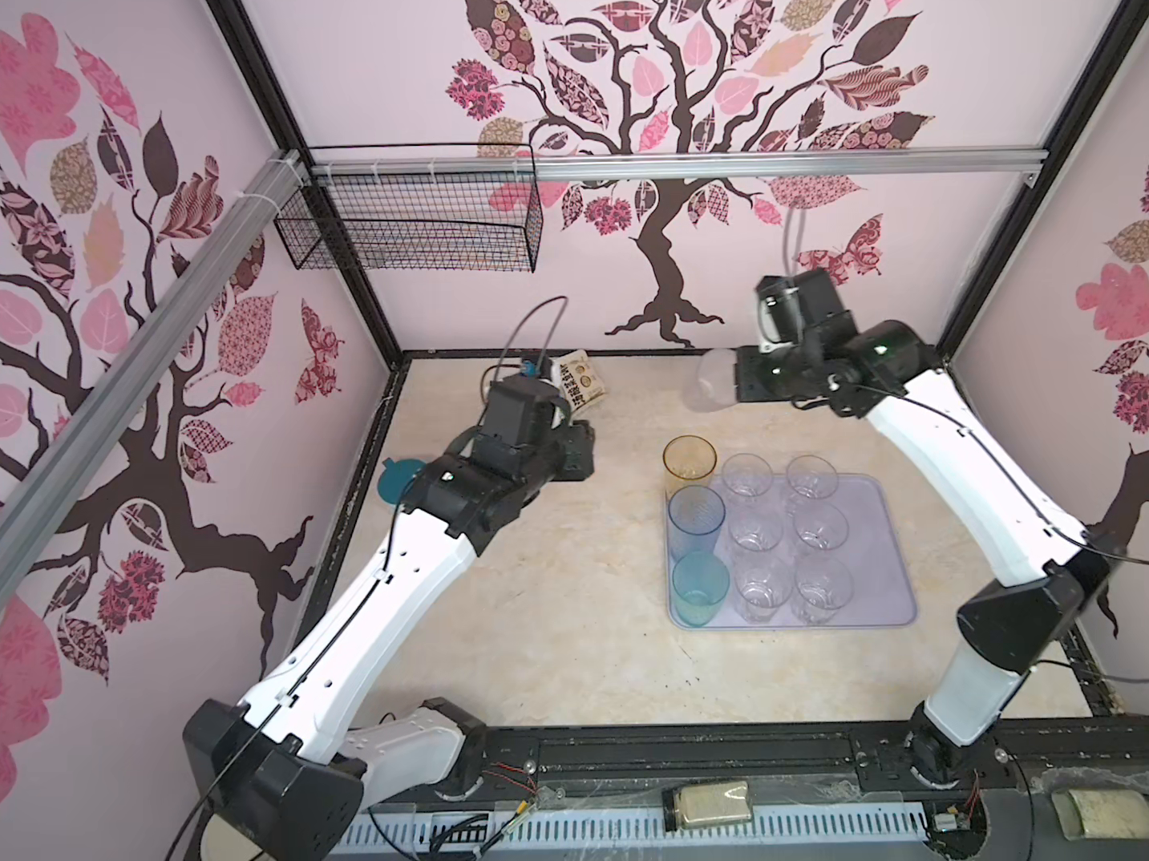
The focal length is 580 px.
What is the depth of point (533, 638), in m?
0.870
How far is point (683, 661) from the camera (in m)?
0.847
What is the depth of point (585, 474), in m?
0.663
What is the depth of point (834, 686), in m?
0.826
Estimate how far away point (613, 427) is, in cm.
111.7
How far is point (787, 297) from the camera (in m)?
0.566
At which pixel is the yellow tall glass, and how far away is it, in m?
(689, 459), 0.908 m
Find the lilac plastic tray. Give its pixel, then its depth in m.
(782, 550), 0.949 m
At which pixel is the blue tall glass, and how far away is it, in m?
(692, 507), 0.904 m
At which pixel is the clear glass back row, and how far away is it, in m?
(822, 526), 0.965 m
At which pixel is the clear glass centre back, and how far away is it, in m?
(823, 591), 0.893 m
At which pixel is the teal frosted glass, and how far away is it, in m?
(698, 581), 0.888 m
